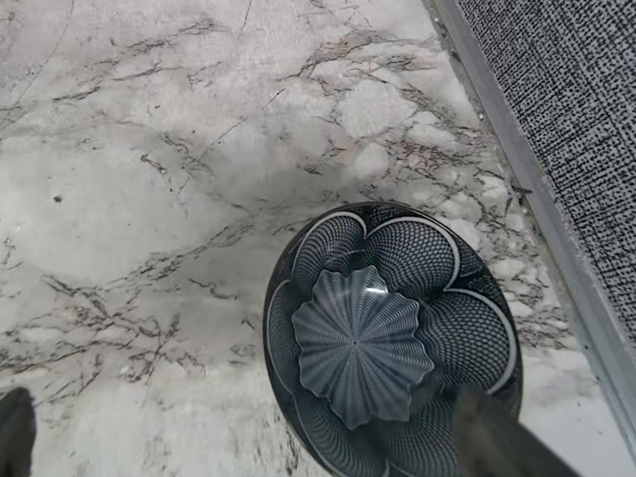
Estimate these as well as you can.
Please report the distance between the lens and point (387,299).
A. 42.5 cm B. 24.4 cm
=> B. 24.4 cm
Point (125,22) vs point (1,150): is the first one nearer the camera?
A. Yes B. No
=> B. No
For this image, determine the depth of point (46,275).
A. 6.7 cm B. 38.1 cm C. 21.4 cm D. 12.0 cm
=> C. 21.4 cm
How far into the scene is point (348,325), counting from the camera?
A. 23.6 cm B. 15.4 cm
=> A. 23.6 cm
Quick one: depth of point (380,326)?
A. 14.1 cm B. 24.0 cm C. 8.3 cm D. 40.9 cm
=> B. 24.0 cm
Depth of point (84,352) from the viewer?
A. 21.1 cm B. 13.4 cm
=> A. 21.1 cm
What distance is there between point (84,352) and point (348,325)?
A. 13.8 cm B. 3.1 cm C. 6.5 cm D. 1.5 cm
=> A. 13.8 cm
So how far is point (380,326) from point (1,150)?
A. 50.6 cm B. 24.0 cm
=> B. 24.0 cm
